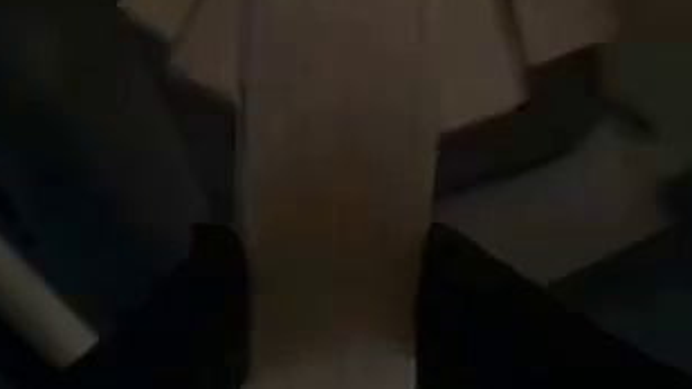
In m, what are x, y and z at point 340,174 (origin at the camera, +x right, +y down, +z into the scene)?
(-0.001, -0.003, 0.090)

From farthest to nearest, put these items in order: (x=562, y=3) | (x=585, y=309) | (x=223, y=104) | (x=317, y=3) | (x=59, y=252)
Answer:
(x=585, y=309) > (x=59, y=252) > (x=223, y=104) > (x=562, y=3) > (x=317, y=3)

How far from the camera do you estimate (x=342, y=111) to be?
0.288ft

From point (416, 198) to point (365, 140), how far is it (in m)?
0.01

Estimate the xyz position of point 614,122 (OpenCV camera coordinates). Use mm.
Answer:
(80, -22, 227)

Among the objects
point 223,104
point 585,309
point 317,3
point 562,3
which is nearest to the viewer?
point 317,3

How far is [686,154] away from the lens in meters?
0.24

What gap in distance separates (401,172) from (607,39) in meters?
0.12

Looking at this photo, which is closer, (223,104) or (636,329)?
(223,104)

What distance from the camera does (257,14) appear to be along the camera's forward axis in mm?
83

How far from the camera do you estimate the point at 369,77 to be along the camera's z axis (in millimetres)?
87

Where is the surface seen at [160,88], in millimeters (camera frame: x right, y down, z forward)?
(-53, -30, 203)

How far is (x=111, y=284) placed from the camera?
0.24 meters

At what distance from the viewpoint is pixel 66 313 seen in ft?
0.80

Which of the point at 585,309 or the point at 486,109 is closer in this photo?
the point at 486,109

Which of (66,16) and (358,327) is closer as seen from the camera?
(358,327)

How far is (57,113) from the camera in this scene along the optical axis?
8.05 inches

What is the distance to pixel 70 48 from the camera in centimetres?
19.4

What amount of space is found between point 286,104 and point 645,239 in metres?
0.20

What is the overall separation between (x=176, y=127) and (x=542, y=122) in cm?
10.9

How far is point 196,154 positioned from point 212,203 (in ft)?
0.06

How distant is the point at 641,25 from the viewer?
18.6 cm
